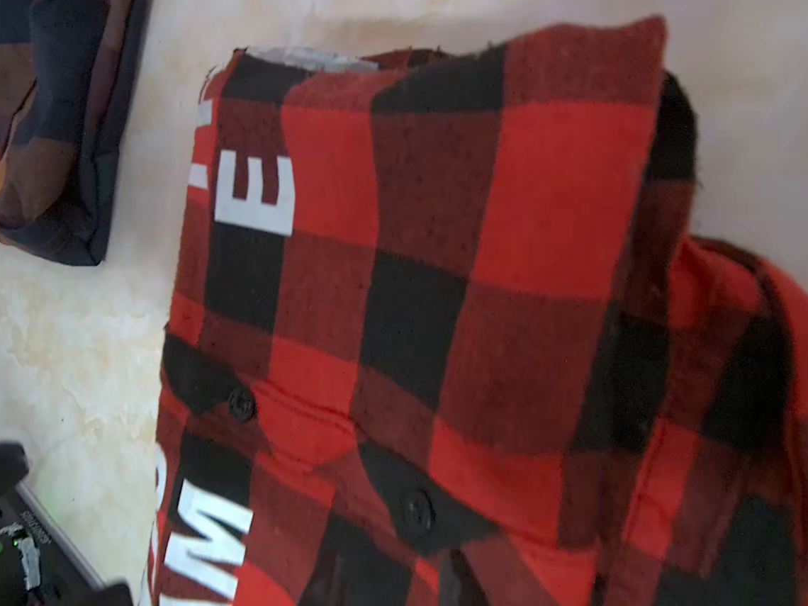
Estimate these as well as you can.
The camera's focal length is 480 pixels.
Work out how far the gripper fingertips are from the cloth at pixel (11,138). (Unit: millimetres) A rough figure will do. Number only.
402

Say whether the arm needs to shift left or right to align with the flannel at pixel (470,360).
right

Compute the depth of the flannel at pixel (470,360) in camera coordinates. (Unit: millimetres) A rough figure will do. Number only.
129

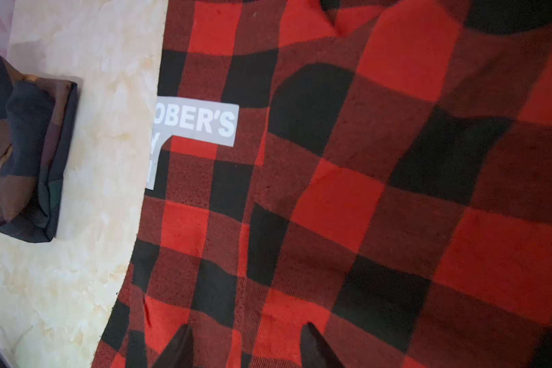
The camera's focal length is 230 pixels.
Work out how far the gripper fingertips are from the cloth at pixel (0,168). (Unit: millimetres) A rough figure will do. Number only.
371

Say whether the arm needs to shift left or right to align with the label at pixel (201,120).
left

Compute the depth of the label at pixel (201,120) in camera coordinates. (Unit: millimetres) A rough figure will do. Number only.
175

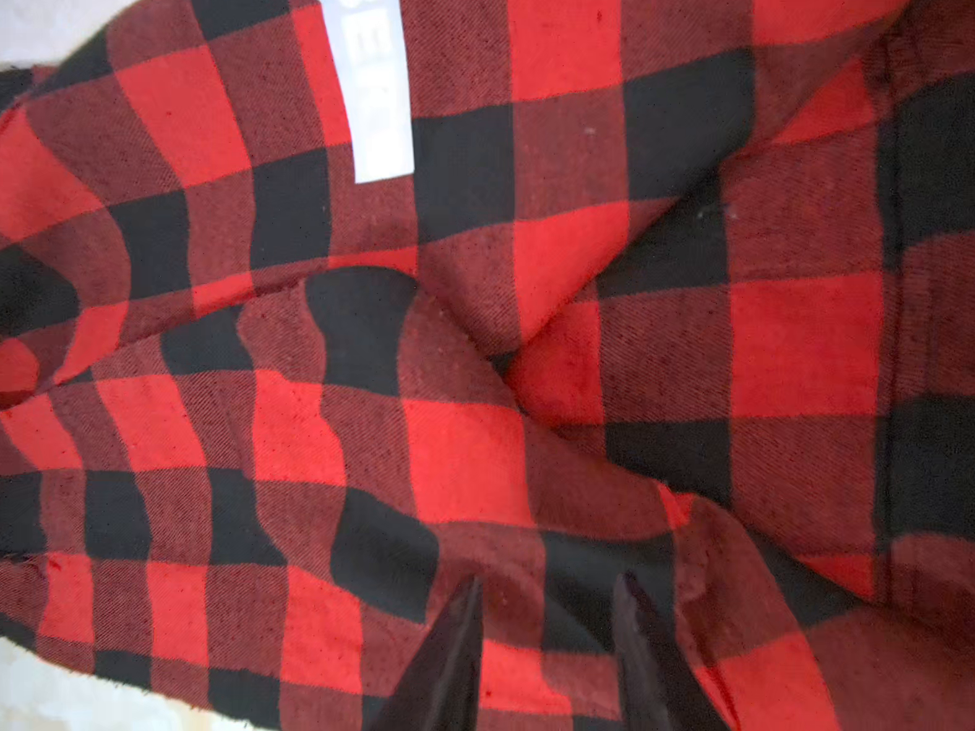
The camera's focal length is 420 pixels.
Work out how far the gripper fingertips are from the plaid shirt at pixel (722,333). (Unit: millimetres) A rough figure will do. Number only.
83

